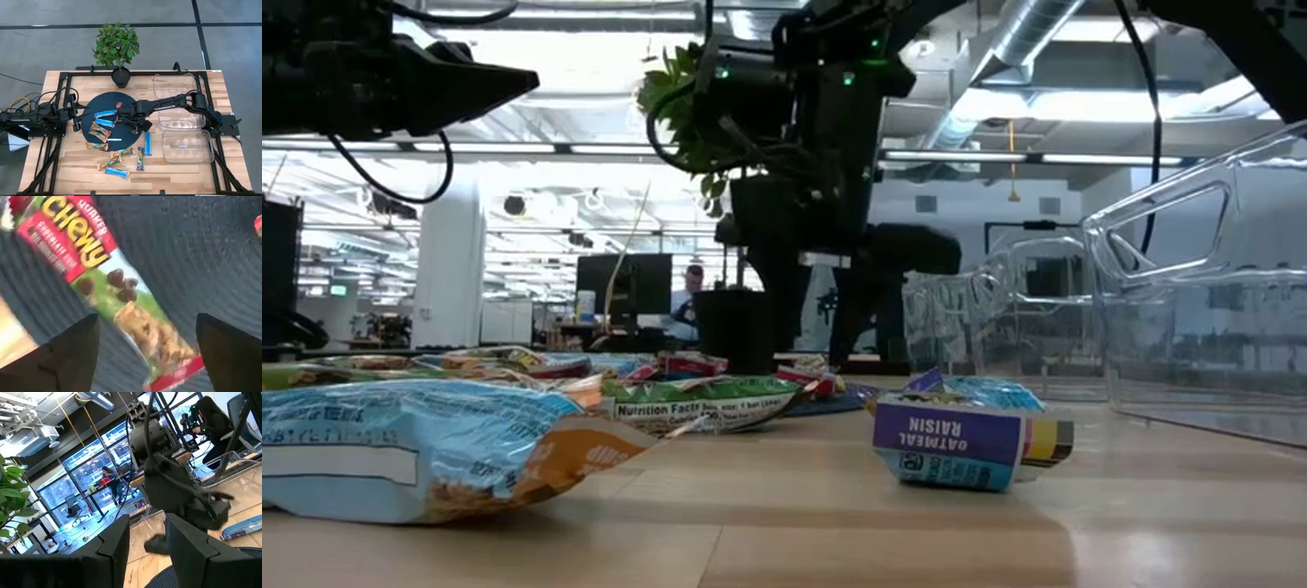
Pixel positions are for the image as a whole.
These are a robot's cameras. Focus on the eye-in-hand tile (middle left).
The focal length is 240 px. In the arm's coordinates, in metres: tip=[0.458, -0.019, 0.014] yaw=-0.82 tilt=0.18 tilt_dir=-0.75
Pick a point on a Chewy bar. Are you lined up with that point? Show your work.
Chewy bar: at (104, 274)
Going straight down, the gripper lands at: (149, 322)
Offset right in the picture ≈ -0.021 m
Offset up in the picture ≈ 0.023 m
Picture right, in the arm's axes = (cos(yaw), sin(yaw)) = (cos(-0.82), sin(-0.82)) = (0.682, -0.731)
Picture up, in the arm's axes = (-sin(yaw), cos(yaw)) = (0.731, 0.682)
Move = offset right × picture right + offset up × picture up = -0.021 × (0.682, -0.731) + 0.023 × (0.731, 0.682) = (0.002, 0.031) m
New position = tip + move = (0.458, -0.019) + (0.002, 0.031) = (0.460, 0.012) m
Length of the move = √(0.002² + 0.031²) = 0.031 m
Lined up (within 0.02 m)? 0.031 ≥ 0.02, so no
